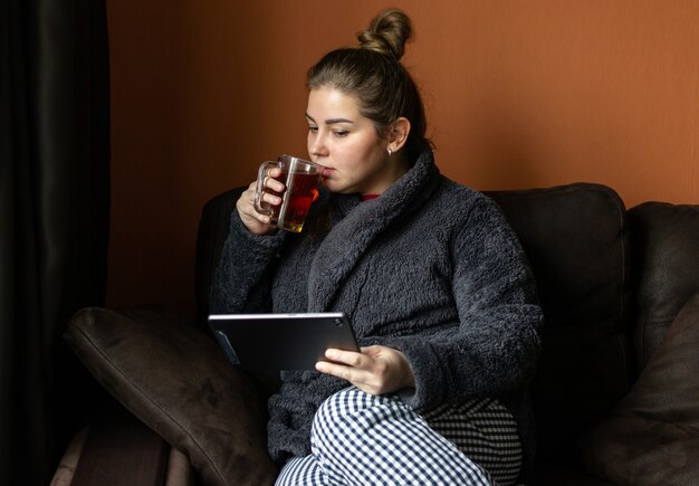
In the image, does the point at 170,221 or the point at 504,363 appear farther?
the point at 170,221

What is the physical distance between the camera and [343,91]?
1.76 meters

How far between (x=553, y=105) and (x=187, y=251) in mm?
951

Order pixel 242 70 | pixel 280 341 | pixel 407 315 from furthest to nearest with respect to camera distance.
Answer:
pixel 242 70
pixel 407 315
pixel 280 341

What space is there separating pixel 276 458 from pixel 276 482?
63 millimetres

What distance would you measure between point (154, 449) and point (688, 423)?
3.14 feet

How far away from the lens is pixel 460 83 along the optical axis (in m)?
2.37

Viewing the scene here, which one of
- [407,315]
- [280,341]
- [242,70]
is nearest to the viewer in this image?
[280,341]

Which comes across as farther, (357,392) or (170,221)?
(170,221)

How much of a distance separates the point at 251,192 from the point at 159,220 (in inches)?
24.0

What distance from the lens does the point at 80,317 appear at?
1604 millimetres

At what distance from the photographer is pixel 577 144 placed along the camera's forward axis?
2.40 meters

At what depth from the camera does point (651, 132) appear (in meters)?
2.40

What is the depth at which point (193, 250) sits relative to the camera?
2330 millimetres

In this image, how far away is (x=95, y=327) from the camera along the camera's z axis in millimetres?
1595

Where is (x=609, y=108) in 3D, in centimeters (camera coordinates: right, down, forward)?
(63, -33, 239)

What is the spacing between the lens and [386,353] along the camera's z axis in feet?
4.63

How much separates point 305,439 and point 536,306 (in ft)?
1.47

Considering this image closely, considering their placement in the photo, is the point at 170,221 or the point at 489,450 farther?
the point at 170,221

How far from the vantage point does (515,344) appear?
62.6 inches

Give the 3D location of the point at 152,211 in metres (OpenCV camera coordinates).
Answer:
(-0.46, -0.07, 2.29)

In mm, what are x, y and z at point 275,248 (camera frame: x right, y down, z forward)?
(-134, 10, 1777)

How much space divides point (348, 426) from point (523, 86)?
1247 millimetres
